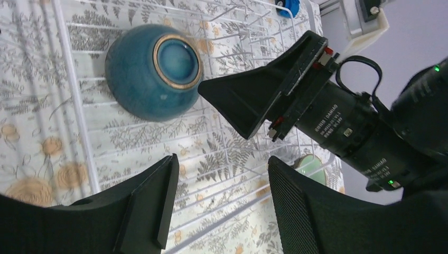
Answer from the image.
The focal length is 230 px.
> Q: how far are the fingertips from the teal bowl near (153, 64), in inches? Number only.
5.6
